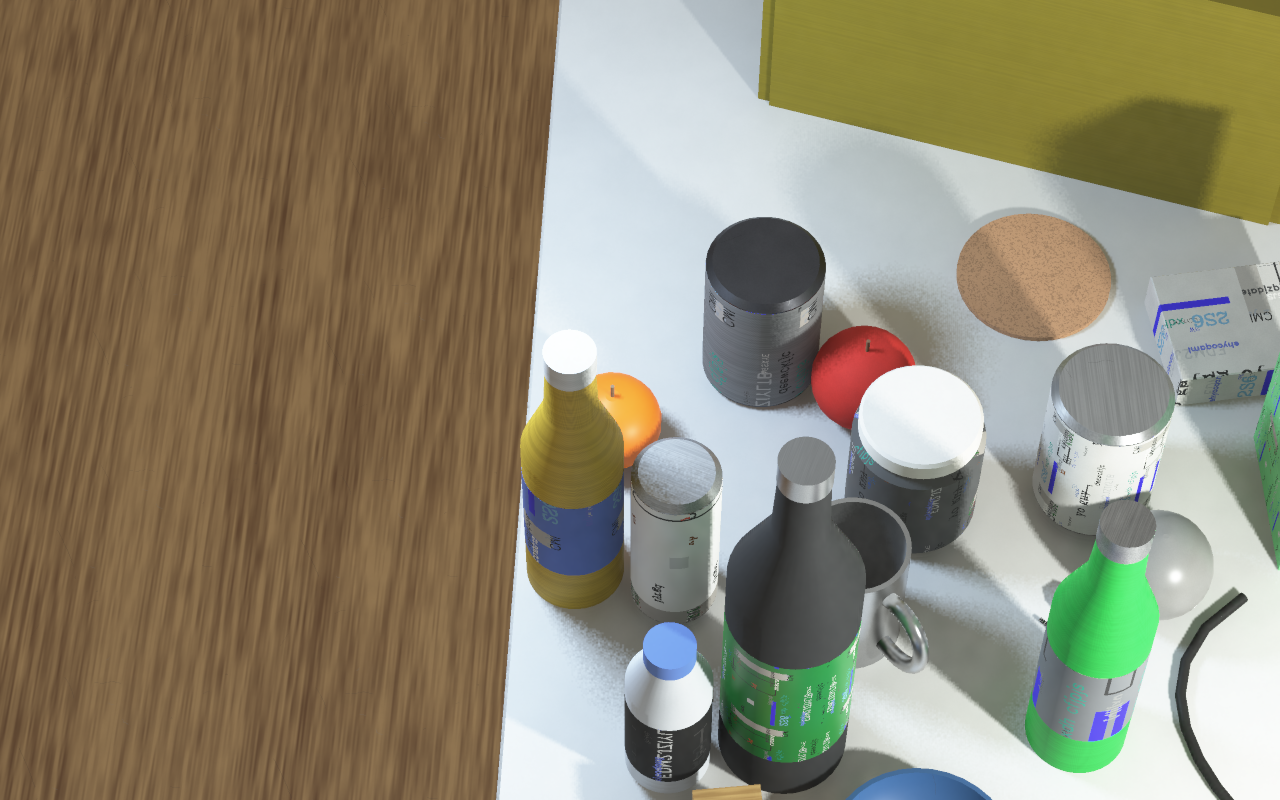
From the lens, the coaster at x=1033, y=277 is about 2.0 m away.
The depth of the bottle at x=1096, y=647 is 1.7 m.
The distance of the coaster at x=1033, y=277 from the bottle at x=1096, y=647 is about 0.4 m.
